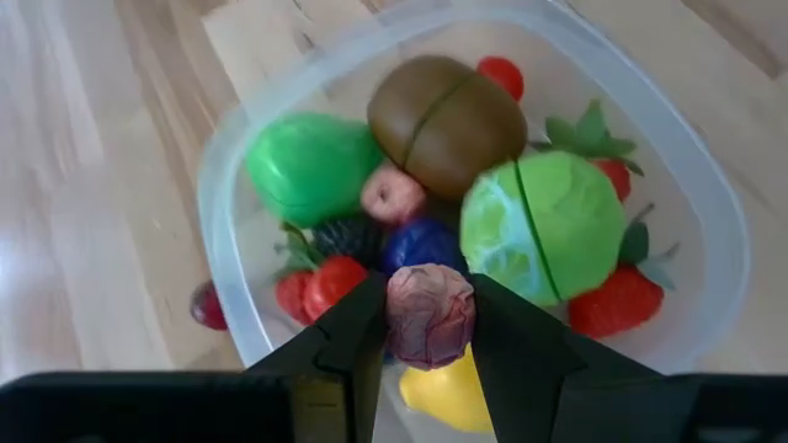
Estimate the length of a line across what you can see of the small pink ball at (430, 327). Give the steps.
Physical size ≈ 2.4 cm
Opposite edges: (430, 265), (430, 368)
Size in the image = 368 - 265 = 103 px
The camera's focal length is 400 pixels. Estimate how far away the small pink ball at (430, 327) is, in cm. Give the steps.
Distance = focal length × physical size / size in the image = 400 × 2.4 / 103 = 9.3 cm
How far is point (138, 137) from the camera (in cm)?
23.0
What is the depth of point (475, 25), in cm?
21.0
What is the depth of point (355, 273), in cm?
13.6
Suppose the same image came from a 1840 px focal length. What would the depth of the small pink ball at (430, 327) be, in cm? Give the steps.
Distance = focal length × physical size / size in the image = 1840 × 2.4 / 103 = 42.9 cm
